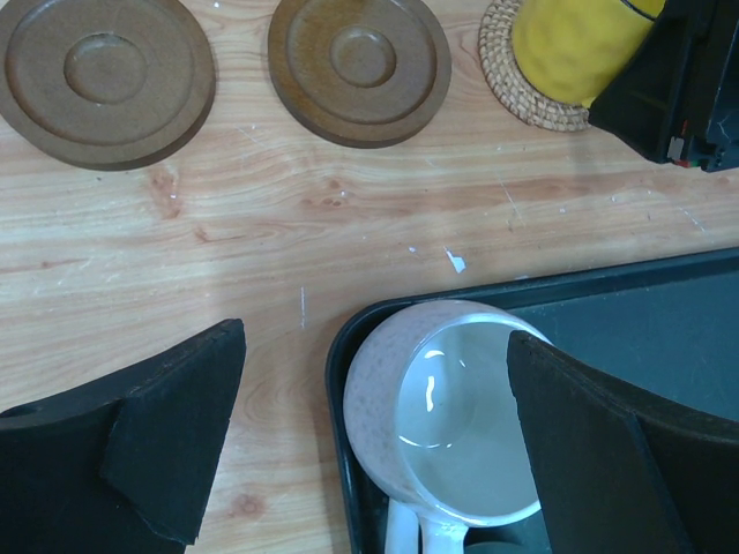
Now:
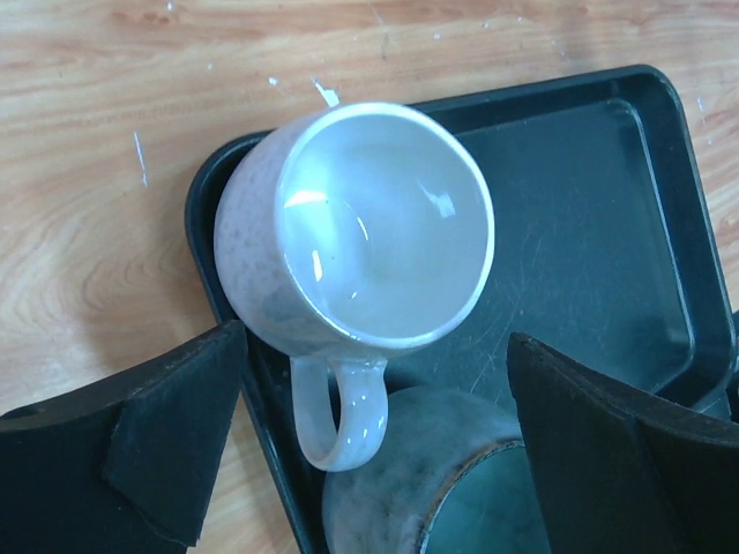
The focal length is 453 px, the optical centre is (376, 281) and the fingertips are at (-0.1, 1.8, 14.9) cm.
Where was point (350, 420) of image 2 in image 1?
out of view
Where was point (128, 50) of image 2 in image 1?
[308, 226]
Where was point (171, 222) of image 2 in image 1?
[316, 357]
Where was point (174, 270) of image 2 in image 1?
[311, 397]
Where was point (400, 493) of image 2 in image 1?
out of view
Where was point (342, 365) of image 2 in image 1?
[428, 524]
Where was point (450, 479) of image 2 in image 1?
out of view
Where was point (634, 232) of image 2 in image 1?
out of view
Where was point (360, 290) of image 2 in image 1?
[461, 439]
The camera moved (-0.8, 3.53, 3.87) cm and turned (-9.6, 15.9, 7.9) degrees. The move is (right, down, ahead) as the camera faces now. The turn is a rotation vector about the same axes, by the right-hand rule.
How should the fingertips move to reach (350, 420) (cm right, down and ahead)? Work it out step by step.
In image 1: out of view, so can't triangulate
Estimated depth: about 14.5 cm
Right of the camera = (x - centre x) * depth / focal length = (350 - 376) * 14.5 / 453 = -0.8 cm
Down from the camera = (y - centre y) * depth / focal length = (420 - 281) * 14.5 / 453 = 4.4 cm
From the fingertips = (right, down, depth) - fingertips = (-0.8, 4.4, 14.5) - (-0.1, 1.8, 14.9) = (-0.7, 2.6, -0.4) cm
Between the fingers? maybe
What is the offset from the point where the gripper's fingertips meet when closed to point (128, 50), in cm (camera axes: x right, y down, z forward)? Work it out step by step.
In image 1: (308, 226)
Lens distortion: small
With the camera's turn undone = (308, 226) rotated by (9.6, -15.9, -7.9) degrees = (151, 158)
Shift in y = 158 - 50 = 108 px
Pixels from centre = 158 - 281 = -123 px
Depth = (focal length * move down - pixels from centre * move ahead) / shift = (453 * 3.53 - (-123) * 3.87) / 108 = (1599.09 - (-476.01)) / 108 = 2075.1 / 108 = 19.2 cm
Right of the camera: about -10.6 cm
Down from the camera: about -9.9 cm
From the fingertips = (right, down, depth) - fingertips = (-10.6, -9.9, 19.2) - (-0.1, 1.8, 14.9) = (-10.5, -11.7, 4.3) cm
Between the fingers? no
